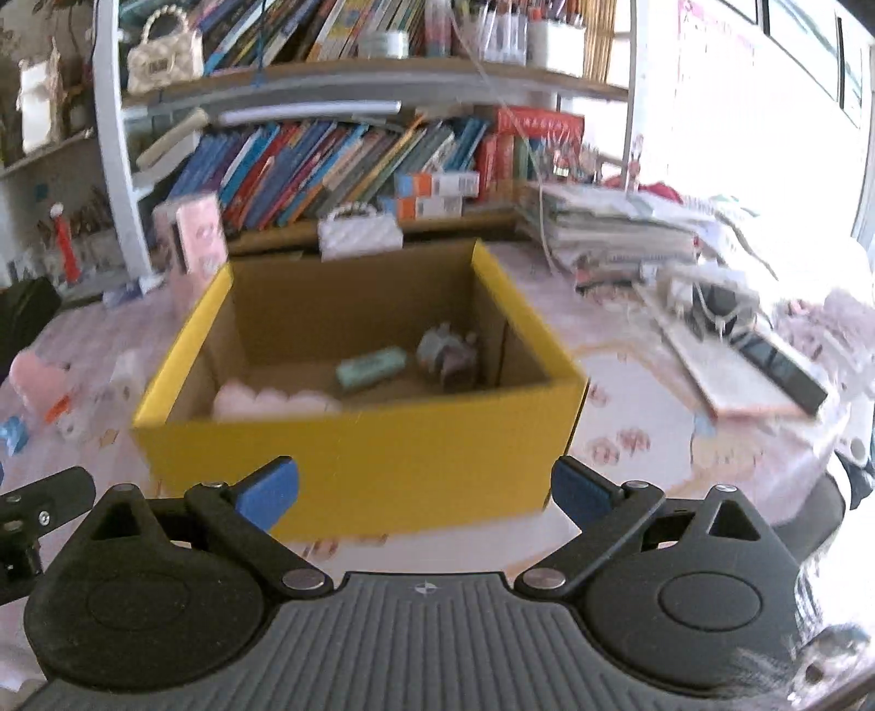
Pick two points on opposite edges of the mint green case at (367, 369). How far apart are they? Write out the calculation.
Actual size ~ 7.0 cm
Endpoints: (336, 379), (408, 358)
Size in the image = sqrt((408 - 336)**2 + (379 - 358)**2) = 75 px
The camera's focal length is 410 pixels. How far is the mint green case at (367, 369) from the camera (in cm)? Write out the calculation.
Depth = focal length * actual size / size in the image = 410 * 7.0 / 75 = 38.3 cm
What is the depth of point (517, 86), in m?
0.69
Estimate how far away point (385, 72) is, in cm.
56.3
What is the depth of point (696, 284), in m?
0.47
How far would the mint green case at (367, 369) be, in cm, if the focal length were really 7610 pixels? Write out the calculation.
Depth = focal length * actual size / size in the image = 7610 * 7.0 / 75 = 710.3 cm
